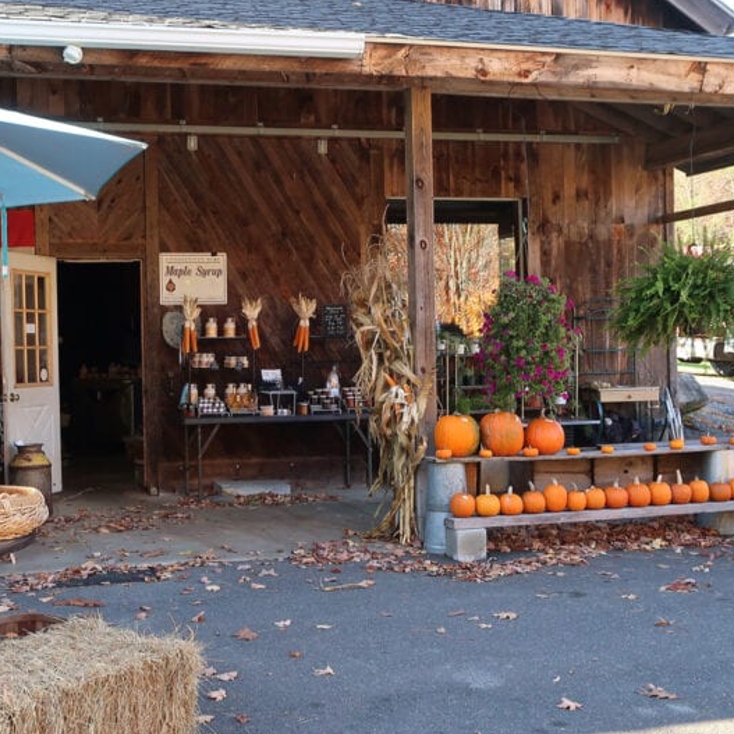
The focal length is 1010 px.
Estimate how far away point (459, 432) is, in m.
7.016
